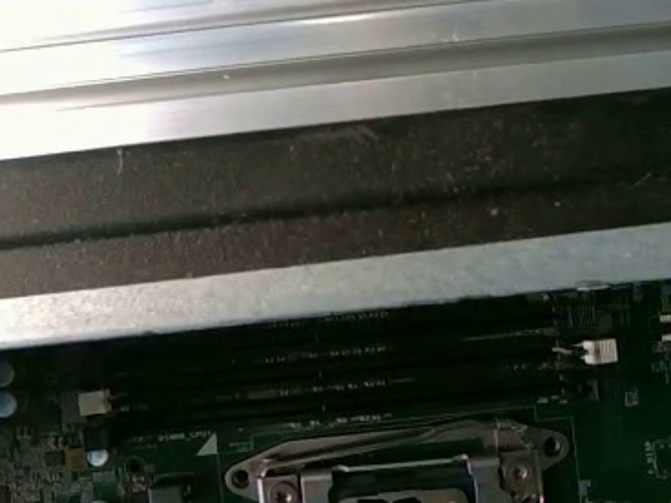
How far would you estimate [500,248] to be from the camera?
0.070 meters

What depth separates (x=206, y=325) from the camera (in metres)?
0.071

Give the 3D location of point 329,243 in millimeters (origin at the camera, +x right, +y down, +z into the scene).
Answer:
(-1, -1, 70)

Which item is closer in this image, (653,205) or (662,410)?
(653,205)

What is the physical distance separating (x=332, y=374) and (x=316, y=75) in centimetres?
10.1

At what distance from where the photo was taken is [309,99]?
0.804ft

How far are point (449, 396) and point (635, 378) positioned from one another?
57 millimetres

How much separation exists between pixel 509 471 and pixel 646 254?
154 mm

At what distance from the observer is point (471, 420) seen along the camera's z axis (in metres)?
0.212

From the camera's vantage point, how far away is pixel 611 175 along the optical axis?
0.069 m

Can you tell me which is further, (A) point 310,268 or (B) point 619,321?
(B) point 619,321

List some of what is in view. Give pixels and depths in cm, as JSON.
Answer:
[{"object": "cover", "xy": [394, 463], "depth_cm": 21.0}]

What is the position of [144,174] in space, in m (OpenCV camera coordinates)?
(-0.018, -0.007, 0.070)

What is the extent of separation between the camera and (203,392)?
0.218 metres

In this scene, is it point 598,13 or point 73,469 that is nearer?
point 73,469

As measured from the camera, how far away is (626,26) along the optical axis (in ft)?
0.790

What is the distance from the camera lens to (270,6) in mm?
244

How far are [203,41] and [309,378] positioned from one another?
0.391ft
